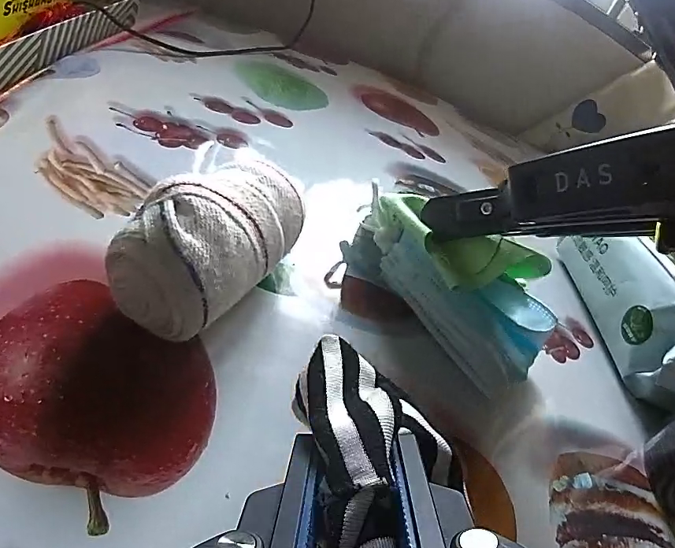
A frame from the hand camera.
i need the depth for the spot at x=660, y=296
0.241m

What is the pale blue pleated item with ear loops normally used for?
It is worn over the nose and mouth to help block germs and dust.

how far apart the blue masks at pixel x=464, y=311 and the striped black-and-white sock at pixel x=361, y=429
0.098m

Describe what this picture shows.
A gripper holds a black-and-white striped cloth item over a surface printed with fruit and food, where a rolled off-white fabric bundle, a blue face mask with a green cloth-like item, and a pale packet are lying, while a black arm marked DAS reaches in from the right.

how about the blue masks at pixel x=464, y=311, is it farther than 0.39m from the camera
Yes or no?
no

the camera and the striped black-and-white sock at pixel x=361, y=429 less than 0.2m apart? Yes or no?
yes

